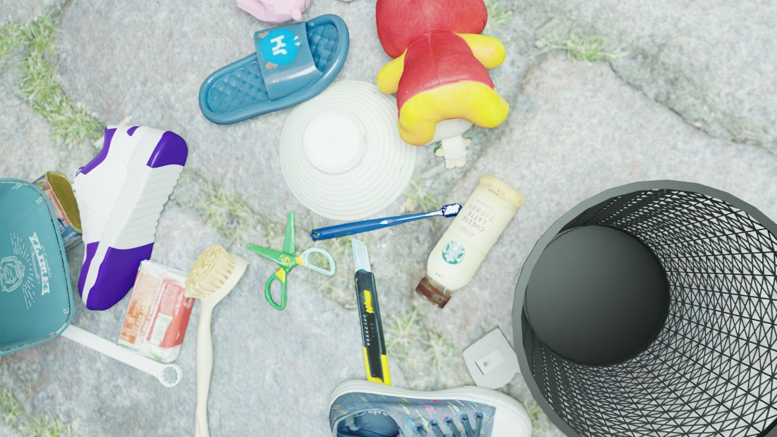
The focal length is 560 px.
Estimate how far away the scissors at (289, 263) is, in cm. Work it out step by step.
Edges: (266, 300), (329, 253)
Real size parallel to the image plane ~ 9.8 cm
Size in pixels = sqrt((329 - 266)**2 + (300 - 253)**2) = 79 px
Distance from the camera = focal length * real size / size in pixels = 560 * 9.8 / 79 = 69.5 cm
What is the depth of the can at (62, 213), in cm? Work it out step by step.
Edges: (46, 172), (80, 242)
Real size parallel to the image plane ~ 10.2 cm
Size in pixels = sqrt((80 - 46)**2 + (242 - 172)**2) = 78 px
Distance from the camera = focal length * real size / size in pixels = 560 * 10.2 / 78 = 73.2 cm
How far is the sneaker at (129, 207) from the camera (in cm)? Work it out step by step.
Edges: (155, 128), (88, 309)
Real size parallel to the image plane ~ 24.3 cm
Size in pixels = sqrt((155 - 88)**2 + (309 - 128)**2) = 193 px
Distance from the camera = focal length * real size / size in pixels = 560 * 24.3 / 193 = 70.5 cm
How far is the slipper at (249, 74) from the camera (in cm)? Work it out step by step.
Edges: (199, 91), (348, 47)
Real size parallel to the image plane ~ 19.1 cm
Size in pixels = sqrt((348 - 199)**2 + (91 - 47)**2) = 155 px
Distance from the camera = focal length * real size / size in pixels = 560 * 19.1 / 155 = 69.0 cm
